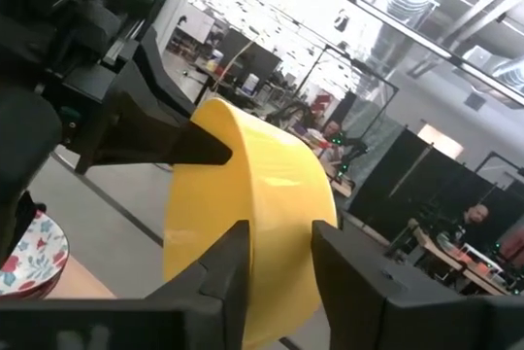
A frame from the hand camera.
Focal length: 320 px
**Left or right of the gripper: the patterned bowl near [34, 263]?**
Left.

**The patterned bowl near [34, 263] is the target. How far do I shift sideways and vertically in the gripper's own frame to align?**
Left by 0.235 metres, down by 0.142 metres.

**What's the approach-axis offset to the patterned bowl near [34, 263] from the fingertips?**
About 0.174 metres.

